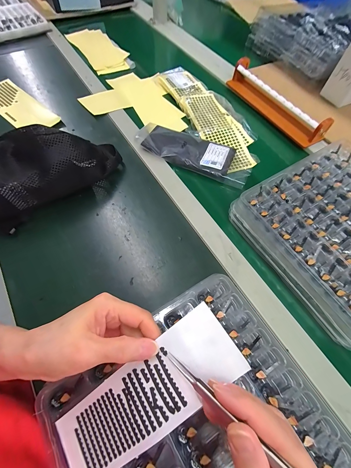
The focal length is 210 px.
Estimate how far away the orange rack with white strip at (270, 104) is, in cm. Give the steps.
Opposite edges: (233, 72), (323, 138)
Actual size ≈ 27.5 cm
Size in the image = √((323 - 233)² + (138 - 72)²) = 112 px
Distance = focal length × actual size / size in the image = 210 × 27.5 / 112 = 51.6 cm
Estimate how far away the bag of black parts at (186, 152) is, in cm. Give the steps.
Opposite edges: (137, 132), (249, 173)
Actual size ≈ 25.5 cm
Size in the image = √((249 - 137)² + (173 - 132)²) = 119 px
Distance = focal length × actual size / size in the image = 210 × 25.5 / 119 = 45.0 cm
